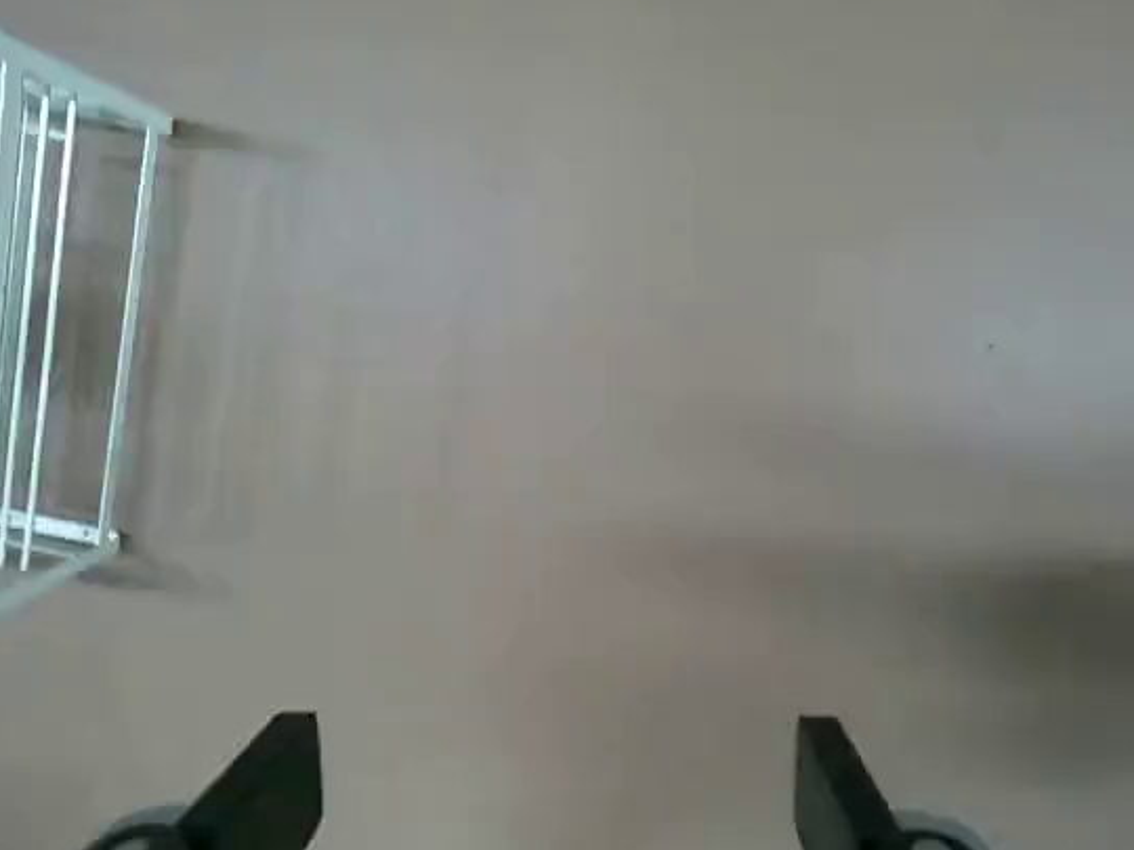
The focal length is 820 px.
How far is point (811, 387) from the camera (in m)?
0.591
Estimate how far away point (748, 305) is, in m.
0.581
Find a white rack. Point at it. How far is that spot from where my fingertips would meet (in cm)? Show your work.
Where the fingertips would meet: pixel (563, 729), depth ≈ 15.6 cm
White rack: pixel (11, 105), depth ≈ 41.2 cm
Forward = object depth - fingertip depth = 41.2 - 15.6 = 25.6 cm
Right of the fingertips ≈ -29.5 cm
Down from the fingertips ≈ -23.4 cm
Straight-line distance = √(forward² + right² + down²) = √(25.6² + (-29.5)² + (-23.4)²) = 45.5 cm
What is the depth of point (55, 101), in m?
0.532
